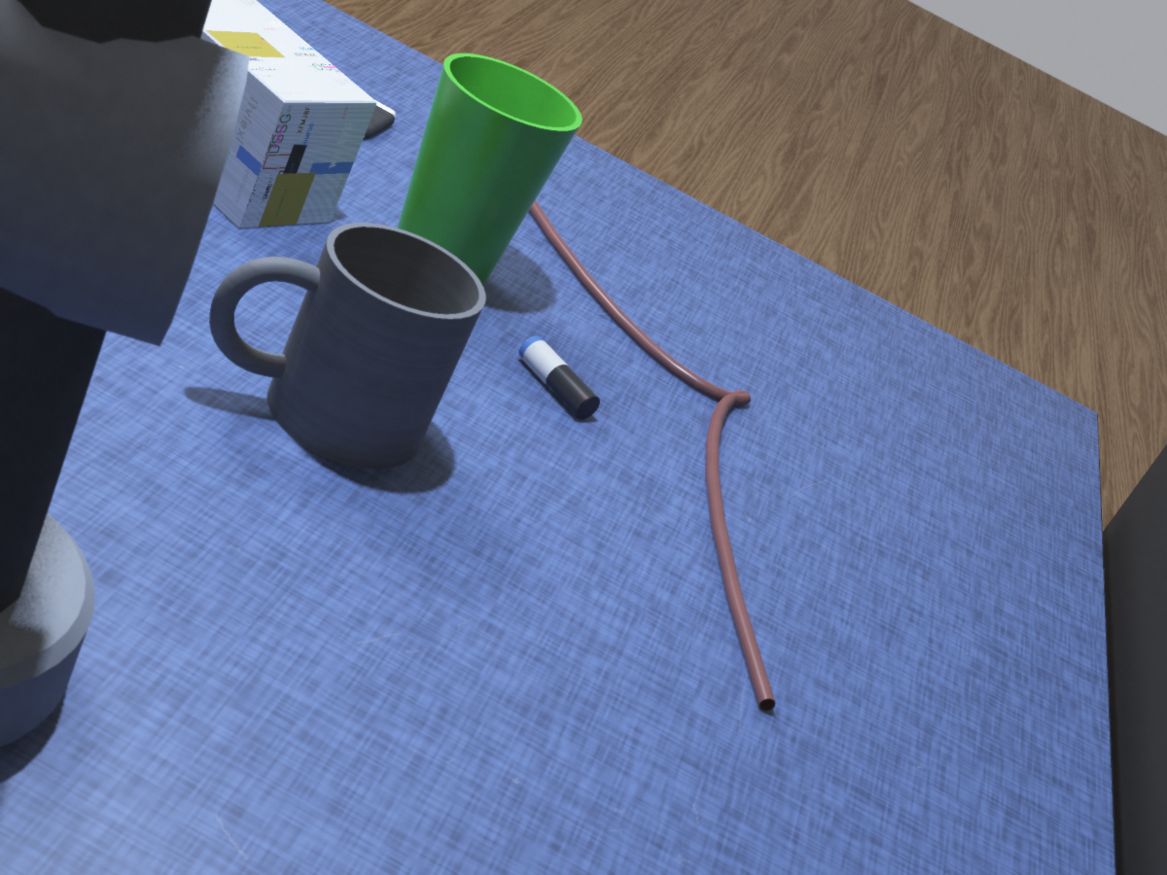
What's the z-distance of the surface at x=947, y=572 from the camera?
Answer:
approx. 0.837 m
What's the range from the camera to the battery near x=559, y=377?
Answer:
approx. 0.808 m
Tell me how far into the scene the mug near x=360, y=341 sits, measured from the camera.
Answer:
approx. 0.664 m
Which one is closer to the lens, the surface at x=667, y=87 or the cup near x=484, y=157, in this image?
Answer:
the cup near x=484, y=157
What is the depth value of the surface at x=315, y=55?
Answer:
approx. 0.846 m
